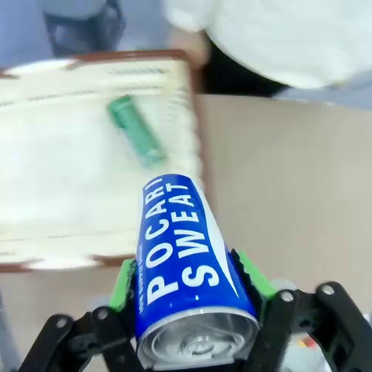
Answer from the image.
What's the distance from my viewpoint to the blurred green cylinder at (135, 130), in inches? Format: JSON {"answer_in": 18.1}
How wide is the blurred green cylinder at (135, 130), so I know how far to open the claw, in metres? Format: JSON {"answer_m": 0.041}
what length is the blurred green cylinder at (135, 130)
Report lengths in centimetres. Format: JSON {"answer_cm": 13.0}
